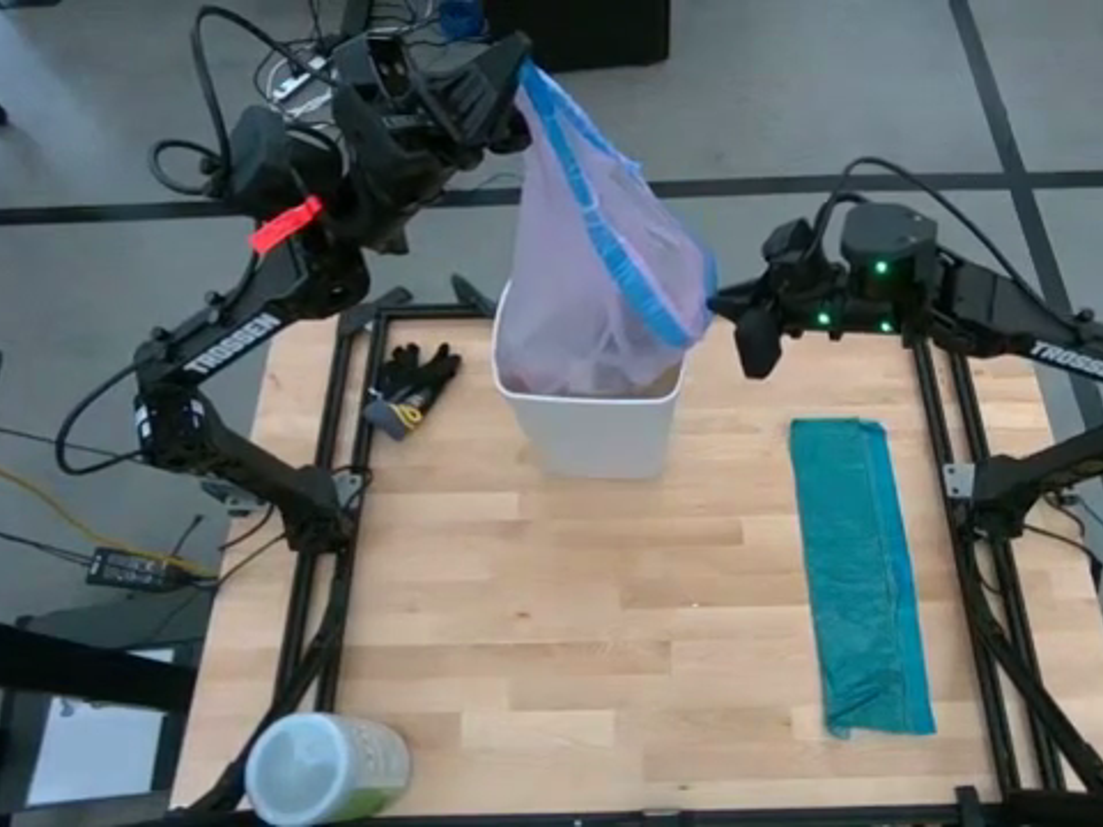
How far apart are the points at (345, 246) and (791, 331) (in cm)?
41.4
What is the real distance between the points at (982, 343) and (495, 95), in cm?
45.4
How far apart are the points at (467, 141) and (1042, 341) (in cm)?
50.2
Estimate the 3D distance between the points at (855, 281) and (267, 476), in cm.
65.2
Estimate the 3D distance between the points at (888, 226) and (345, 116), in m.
0.42
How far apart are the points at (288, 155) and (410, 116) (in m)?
0.09
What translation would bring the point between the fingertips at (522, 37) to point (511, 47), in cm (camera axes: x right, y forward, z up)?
-0.7, -0.2, -0.7
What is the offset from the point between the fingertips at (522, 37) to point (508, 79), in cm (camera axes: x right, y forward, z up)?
-1.0, 0.6, -2.5
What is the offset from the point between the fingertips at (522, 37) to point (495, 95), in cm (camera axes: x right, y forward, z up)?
-2.0, 0.7, -3.5
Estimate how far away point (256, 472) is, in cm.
79.0
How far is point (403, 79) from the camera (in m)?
0.53
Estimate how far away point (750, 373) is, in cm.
69.3
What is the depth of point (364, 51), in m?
0.50
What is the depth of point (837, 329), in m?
0.70
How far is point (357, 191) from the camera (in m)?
0.54
